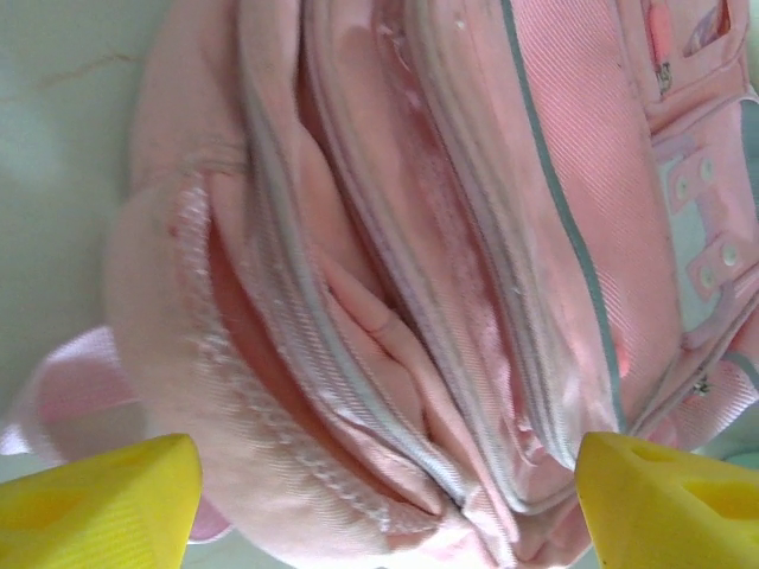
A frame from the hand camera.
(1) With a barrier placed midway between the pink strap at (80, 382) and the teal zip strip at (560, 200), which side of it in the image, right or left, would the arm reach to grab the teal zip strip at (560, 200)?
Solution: right
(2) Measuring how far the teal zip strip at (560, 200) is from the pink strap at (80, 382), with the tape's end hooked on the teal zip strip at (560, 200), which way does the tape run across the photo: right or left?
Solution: left
